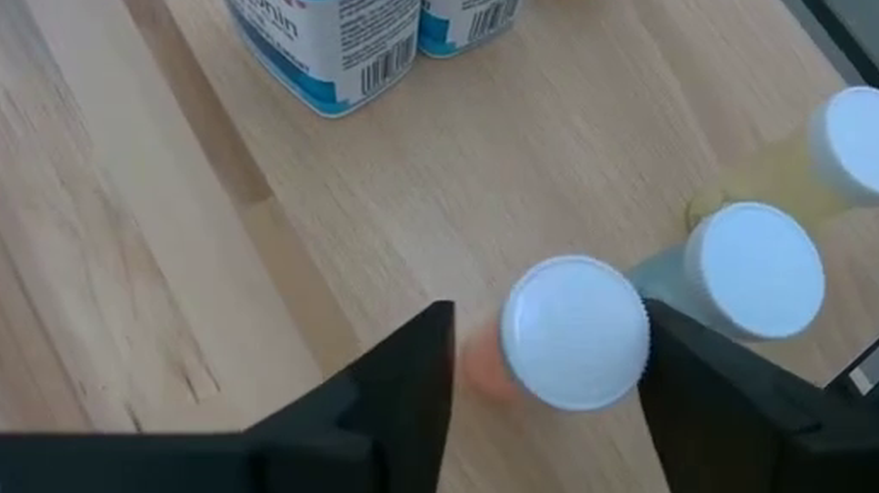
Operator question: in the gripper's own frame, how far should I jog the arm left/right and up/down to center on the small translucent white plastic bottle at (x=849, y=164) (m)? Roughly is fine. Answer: right by 0.07 m, then up by 0.03 m
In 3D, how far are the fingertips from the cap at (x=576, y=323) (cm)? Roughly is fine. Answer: 2 cm
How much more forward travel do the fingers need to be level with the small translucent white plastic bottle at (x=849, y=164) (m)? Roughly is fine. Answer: 0.02 m
